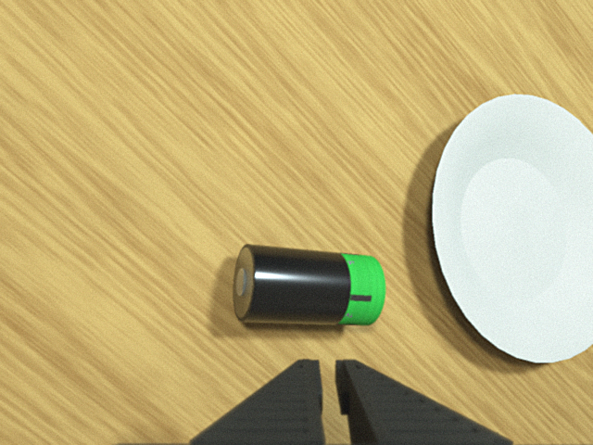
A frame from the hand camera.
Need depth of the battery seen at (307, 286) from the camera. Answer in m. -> Somewhere near 0.192 metres.
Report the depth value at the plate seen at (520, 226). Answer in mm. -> Its depth is about 281 millimetres.
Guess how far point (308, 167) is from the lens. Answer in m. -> About 0.236 metres from the camera.
